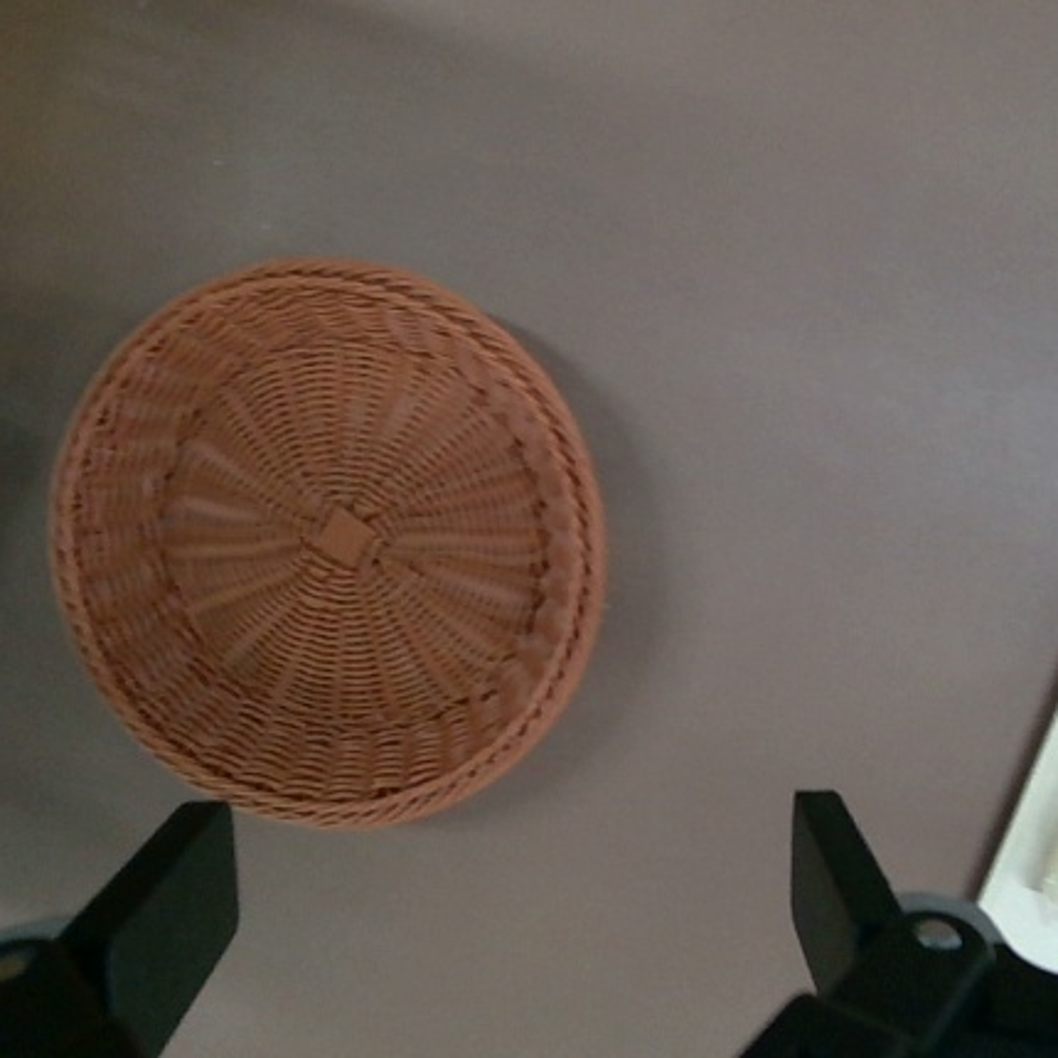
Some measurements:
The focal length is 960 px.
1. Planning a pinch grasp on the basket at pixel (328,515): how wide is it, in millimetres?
Roughly 291 millimetres.
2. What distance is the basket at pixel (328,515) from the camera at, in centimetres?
That's 53 centimetres.
